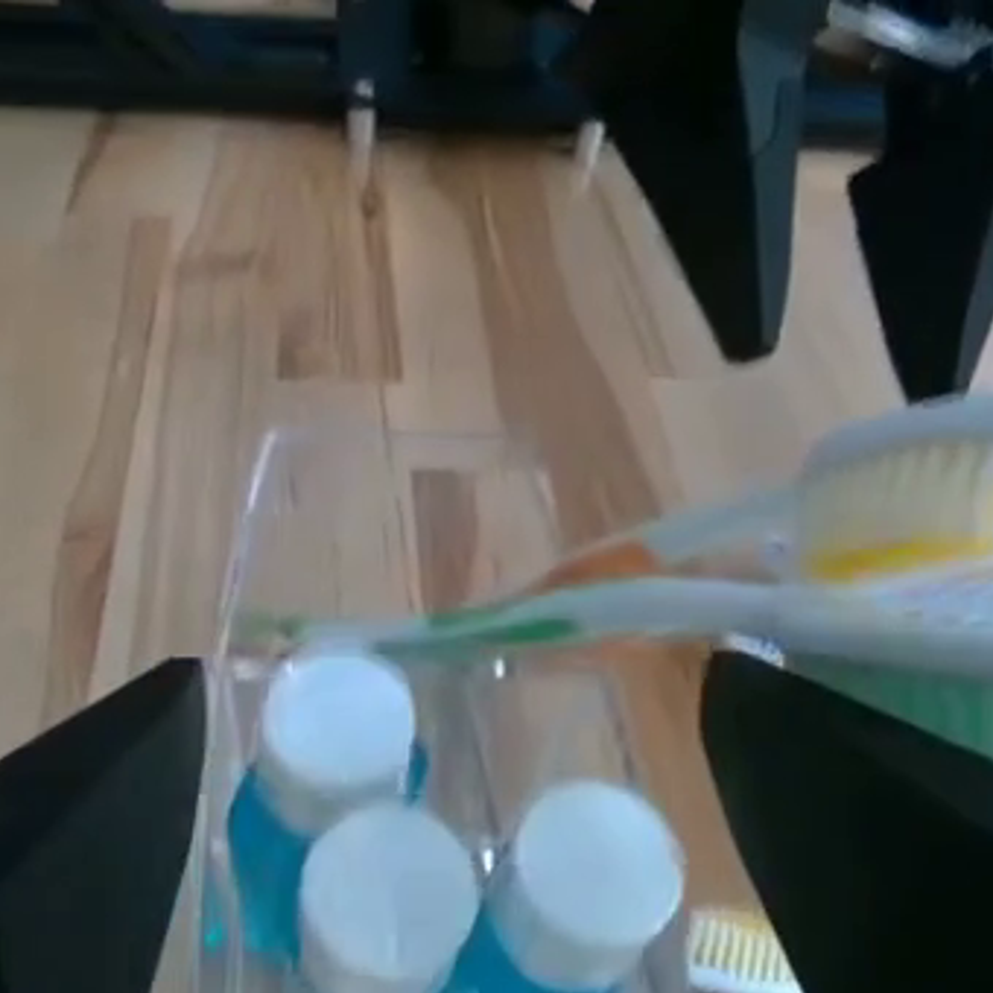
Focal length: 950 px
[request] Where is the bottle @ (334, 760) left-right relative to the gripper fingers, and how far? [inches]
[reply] The left/right displacement of the bottle @ (334, 760) relative to the tool tip is 0.7 in left.
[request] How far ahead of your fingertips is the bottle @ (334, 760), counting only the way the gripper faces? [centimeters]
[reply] In the pointing direction, the distance still to close between the jaws and the bottle @ (334, 760) is 1.3 cm.
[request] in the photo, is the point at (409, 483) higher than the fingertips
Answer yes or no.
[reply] Yes.
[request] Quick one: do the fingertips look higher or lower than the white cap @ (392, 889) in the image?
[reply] In the image, the fingertips appear higher than the white cap @ (392, 889).
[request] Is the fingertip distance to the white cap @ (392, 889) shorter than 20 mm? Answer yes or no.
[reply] No
